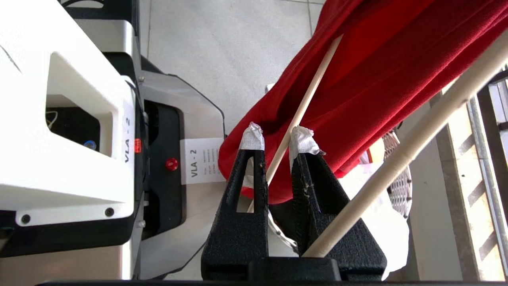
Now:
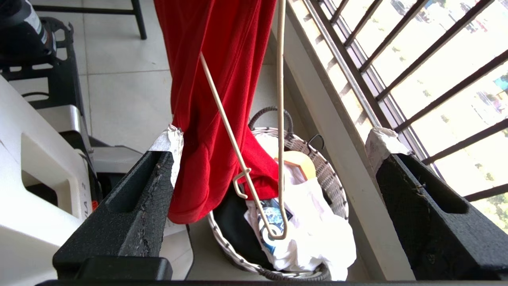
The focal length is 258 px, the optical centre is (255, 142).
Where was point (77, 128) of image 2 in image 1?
[128, 51]
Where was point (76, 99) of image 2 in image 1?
[131, 14]
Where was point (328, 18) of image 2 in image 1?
out of view
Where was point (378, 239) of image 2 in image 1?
[426, 238]
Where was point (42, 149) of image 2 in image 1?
[80, 76]
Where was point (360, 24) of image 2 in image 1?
out of view
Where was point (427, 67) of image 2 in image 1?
out of view
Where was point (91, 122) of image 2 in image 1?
[149, 40]
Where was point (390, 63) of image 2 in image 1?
out of view
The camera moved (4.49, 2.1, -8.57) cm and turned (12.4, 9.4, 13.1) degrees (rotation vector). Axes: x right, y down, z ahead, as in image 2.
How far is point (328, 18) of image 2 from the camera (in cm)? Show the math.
Same point in image 1: out of view, so can't triangulate
Depth: about 106.7 cm
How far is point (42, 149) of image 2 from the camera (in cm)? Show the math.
Same point in image 1: (80, 76)
Lens distortion: small
Without the rotation = (80, 76) rotated by (-12.4, -9.4, -13.1) degrees = (8, 179)
Disparity in x = 8 - 42 = -34 px
Pixels from centre = 8 - 255 = -247 px
Depth = (focal length * move right - pixels from centre * move ahead) / disparity = (258 * 4.49 - (-247) * (-8.57)) / (-34) = (1158.42 - 2116.79) / (-34) = -958.37 / (-34) = 28.2 cm
